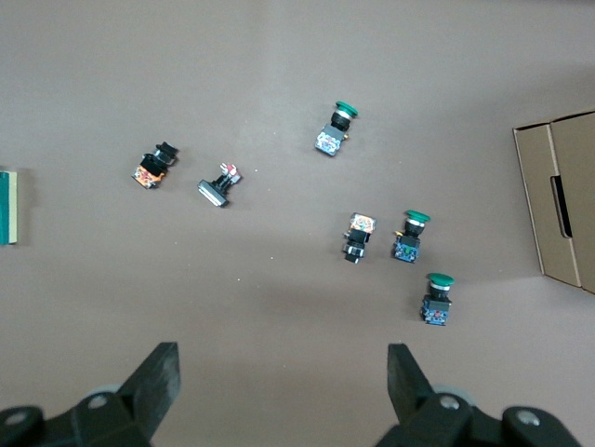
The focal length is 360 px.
1. Depth reading at the spot at (293,46)? I need it in cm. A rough figure will do. Format: JSON
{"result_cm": 56}
2. How much is the distance from the spot at (184,351) to the spot at (181,238)? I need it in cm. A rough figure will do. Format: JSON
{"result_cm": 20}
3. In the actual world, the spot at (293,46) is how far from the spot at (305,105)? I need it in cm. A rough figure will do. Format: JSON
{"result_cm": 9}
4. At what distance from the camera does the spot at (246,406) appear? I need it in cm. A rough figure will do. Format: JSON
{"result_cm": 63}
